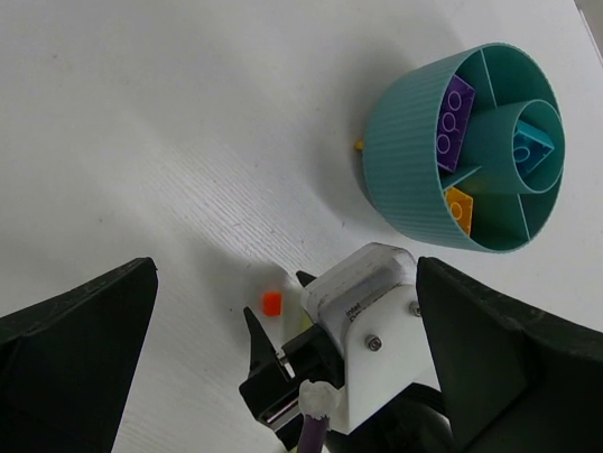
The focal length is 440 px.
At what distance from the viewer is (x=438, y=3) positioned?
1.312ft

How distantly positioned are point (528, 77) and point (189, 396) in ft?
1.122

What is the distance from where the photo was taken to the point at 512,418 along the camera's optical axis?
0.274ft

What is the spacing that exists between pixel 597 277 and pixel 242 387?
565 mm

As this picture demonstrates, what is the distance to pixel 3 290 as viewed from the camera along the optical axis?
0.791 feet

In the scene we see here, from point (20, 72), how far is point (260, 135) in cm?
14.9

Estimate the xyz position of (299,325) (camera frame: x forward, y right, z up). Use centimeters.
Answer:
(34.0, -0.1, -7.7)

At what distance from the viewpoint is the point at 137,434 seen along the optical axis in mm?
283

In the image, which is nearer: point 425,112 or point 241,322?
point 425,112

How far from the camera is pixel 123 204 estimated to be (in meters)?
0.271

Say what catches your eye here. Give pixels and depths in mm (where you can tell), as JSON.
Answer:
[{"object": "orange brick", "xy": [460, 210]}, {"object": "purple brick", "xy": [454, 125], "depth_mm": 300}, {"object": "teal brick", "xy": [529, 148], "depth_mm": 306}]

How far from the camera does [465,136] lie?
0.306m

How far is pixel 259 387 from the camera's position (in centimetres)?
19.5

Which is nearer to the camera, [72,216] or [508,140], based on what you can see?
[72,216]

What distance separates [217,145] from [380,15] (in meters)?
0.186

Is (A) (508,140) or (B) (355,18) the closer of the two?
(A) (508,140)

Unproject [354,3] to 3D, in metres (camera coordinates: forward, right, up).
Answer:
(0.352, 0.043, 0.181)

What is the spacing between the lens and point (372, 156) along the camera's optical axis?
1.074 ft
